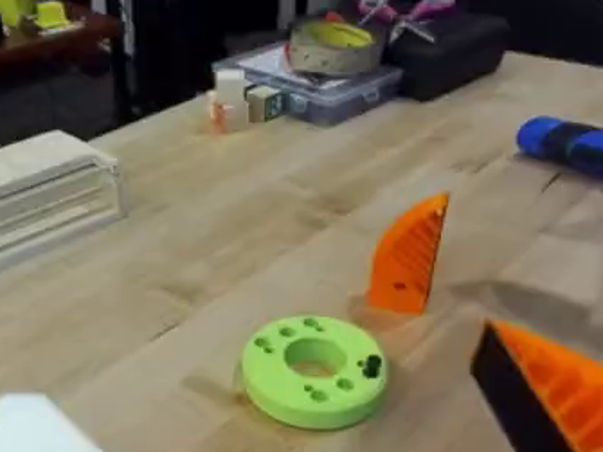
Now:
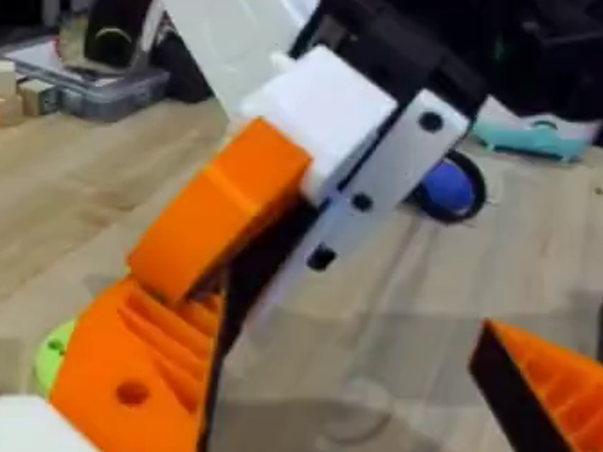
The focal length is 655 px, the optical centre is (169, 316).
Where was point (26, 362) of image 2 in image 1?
[233, 357]
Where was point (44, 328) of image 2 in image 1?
[252, 325]
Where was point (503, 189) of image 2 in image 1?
out of view
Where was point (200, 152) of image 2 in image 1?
[428, 152]
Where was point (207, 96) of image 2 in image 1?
[442, 93]
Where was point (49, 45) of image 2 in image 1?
[279, 51]
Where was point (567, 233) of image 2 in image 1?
out of view
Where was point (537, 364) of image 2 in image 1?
on the gripper
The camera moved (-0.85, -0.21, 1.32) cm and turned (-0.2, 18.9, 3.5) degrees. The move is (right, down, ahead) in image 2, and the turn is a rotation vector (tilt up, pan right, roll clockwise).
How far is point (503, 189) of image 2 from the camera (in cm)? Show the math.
Match in image 1: out of view, so can't triangulate
Depth ≈ 68.8 cm
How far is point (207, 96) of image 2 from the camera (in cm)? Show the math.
Match in image 1: (442, 93)
Lens distortion: small
With the camera's turn undone = (442, 93) rotated by (0.2, -18.9, -3.5) degrees = (199, 98)
Parallax in x = 199 - 207 = -8 px, too small to triangulate
Depth ≈ 82.3 cm
